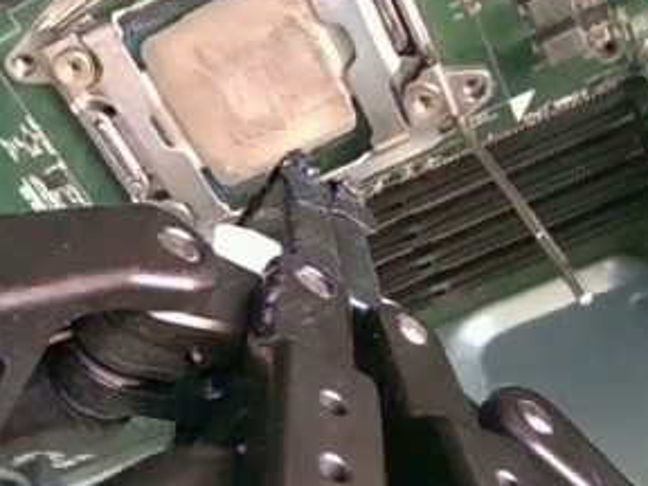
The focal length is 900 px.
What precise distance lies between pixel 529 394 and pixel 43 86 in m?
0.145

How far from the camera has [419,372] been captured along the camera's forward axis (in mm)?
116

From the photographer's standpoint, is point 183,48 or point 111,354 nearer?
point 111,354

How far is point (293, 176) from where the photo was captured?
155 millimetres

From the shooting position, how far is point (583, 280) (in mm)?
252

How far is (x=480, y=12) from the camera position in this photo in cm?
21.3

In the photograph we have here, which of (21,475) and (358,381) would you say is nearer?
(358,381)

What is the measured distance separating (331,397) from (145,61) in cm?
13.4

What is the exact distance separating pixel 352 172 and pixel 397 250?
2.7cm

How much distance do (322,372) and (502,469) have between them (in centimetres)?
2.1

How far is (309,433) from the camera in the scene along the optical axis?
84 mm

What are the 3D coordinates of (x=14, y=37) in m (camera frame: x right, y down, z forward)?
(-0.074, -0.049, 0.208)

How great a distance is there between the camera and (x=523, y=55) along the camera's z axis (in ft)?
0.720

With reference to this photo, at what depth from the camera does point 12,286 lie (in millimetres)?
86

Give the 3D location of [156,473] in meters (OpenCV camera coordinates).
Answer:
(-0.015, 0.021, 0.079)

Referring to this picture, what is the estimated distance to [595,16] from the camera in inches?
8.49

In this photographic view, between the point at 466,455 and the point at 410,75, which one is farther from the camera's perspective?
the point at 410,75

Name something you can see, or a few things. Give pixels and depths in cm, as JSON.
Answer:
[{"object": "cpu", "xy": [246, 75], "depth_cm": 20.9}, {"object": "lever", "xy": [518, 208], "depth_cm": 23.6}]
